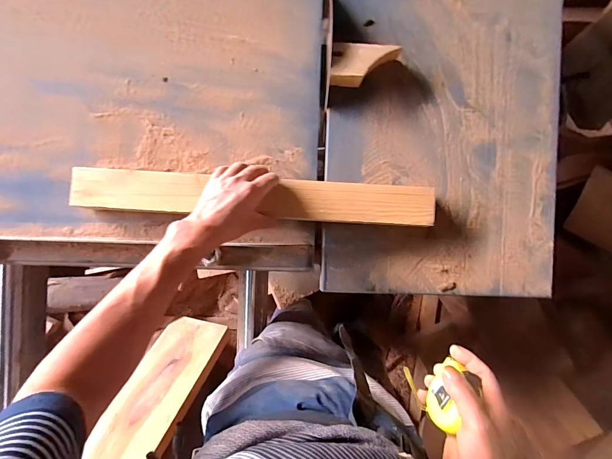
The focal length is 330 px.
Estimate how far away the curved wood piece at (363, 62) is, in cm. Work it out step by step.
Endpoints: (332, 52), (399, 56)
Actual span ≈ 11.0 cm
Apparent span = √((399 − 332)² + (56 − 52)²) = 67 px
Depth = focal length × actual span / apparent span = 330 × 11.0 / 67 = 54.2 cm
